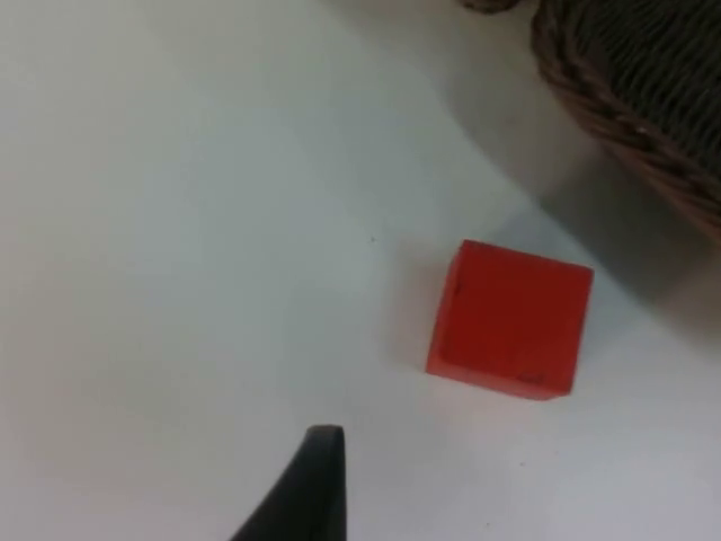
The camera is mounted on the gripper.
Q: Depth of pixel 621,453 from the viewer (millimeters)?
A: 292 mm
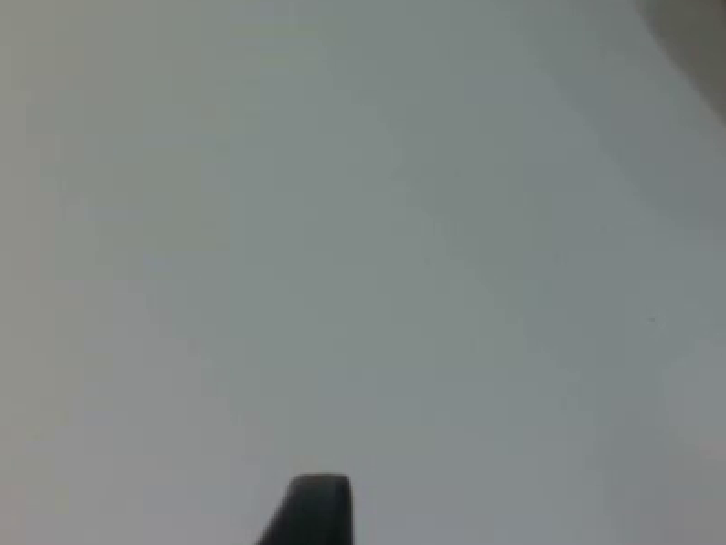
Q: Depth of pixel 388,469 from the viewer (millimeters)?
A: 443 mm
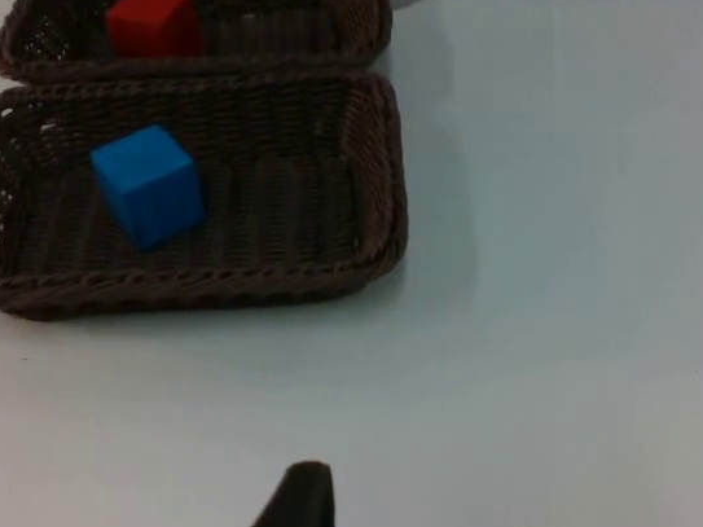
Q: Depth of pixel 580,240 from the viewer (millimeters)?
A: 530 mm
